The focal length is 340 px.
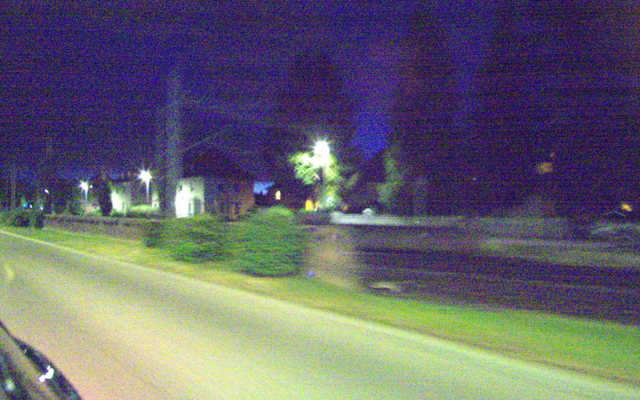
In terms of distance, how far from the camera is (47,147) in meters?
23.4

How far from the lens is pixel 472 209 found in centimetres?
2040

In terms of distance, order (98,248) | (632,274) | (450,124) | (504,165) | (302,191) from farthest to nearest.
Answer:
(302,191), (450,124), (504,165), (98,248), (632,274)

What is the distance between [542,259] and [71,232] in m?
21.6

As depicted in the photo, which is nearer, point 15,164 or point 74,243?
point 74,243

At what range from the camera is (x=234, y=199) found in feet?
154

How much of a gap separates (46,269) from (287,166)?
20146 millimetres

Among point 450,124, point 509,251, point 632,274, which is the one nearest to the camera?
point 632,274

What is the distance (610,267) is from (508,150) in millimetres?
10414

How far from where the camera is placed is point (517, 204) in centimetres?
2216

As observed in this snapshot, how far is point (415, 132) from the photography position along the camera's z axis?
2159cm

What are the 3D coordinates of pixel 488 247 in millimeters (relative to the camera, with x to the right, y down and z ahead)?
(6409, 1739, 12966)

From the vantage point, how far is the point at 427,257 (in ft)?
45.6

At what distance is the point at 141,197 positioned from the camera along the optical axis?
60574mm

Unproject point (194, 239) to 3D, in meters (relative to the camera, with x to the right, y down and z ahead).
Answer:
(-3.07, 0.93, 8.16)

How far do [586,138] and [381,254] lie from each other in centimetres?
1262

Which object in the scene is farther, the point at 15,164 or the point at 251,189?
the point at 251,189

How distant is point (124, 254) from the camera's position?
9.82m

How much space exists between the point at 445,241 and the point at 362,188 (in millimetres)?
30192

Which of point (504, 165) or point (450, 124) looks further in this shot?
point (450, 124)

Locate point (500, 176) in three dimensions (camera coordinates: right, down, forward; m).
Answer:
(10.31, -1.32, 19.47)

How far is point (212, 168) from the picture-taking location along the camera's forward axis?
45.7 metres

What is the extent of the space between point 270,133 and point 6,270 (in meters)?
22.1
